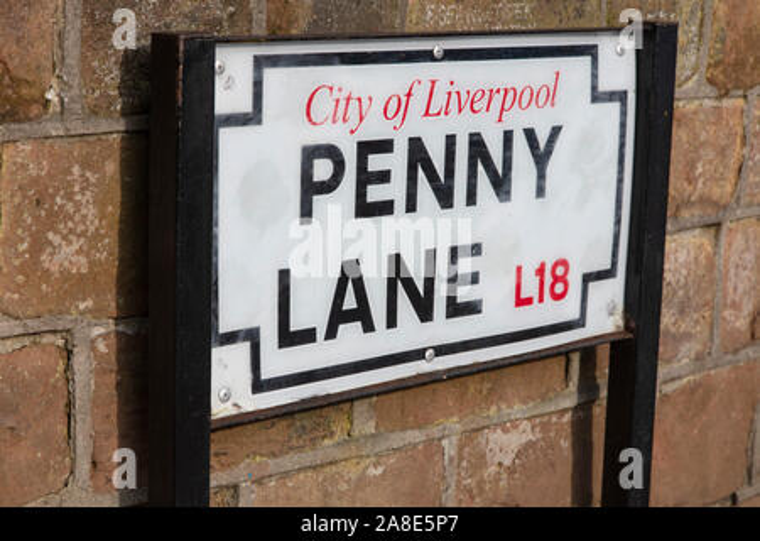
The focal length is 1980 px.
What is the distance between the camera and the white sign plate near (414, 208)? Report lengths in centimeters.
Estimated at 221.9 cm.
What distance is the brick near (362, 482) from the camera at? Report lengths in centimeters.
Around 237.0 cm.
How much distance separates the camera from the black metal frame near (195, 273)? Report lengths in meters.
Approximately 2.031 m.
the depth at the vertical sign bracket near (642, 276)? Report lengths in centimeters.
About 245.3 cm from the camera.
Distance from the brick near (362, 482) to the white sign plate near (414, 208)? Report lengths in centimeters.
My estimate is 36.2 cm.
